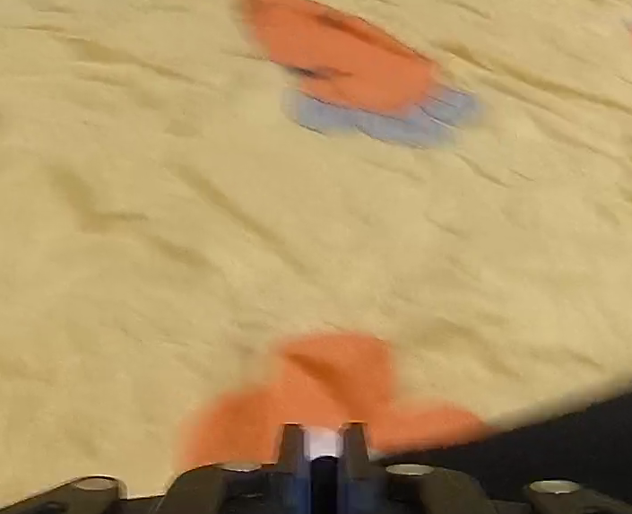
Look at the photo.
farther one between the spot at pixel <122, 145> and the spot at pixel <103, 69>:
spot at pixel <103, 69>
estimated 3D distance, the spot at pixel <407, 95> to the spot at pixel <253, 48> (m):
0.096
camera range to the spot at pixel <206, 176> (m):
0.276
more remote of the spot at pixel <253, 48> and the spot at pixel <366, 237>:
spot at pixel <253, 48>
